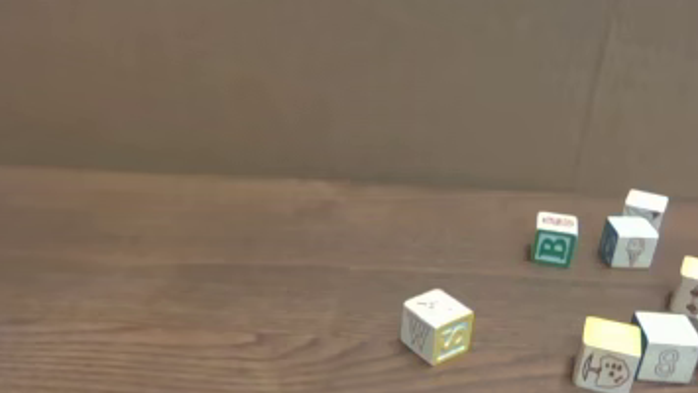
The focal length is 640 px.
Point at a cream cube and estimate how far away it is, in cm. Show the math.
Location: (671, 336)
Edge pixels: (667, 313), (667, 382)
Size in pixels = 382 - 313 = 69 px
Physical size ≈ 4.0 cm
Depth = focal length × physical size / size in pixels = 640 × 4.0 / 69 = 37.1 cm
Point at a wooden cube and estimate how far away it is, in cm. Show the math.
Location: (606, 366)
Edge pixels: (599, 392), (616, 323)
Size in pixels = √((616 - 599)² + (392 - 323)²) = 71 px
Physical size ≈ 4.0 cm
Depth = focal length × physical size / size in pixels = 640 × 4.0 / 71 = 36.1 cm
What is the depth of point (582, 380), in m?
0.367
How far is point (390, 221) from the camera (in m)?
0.551
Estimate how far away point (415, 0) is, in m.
0.552
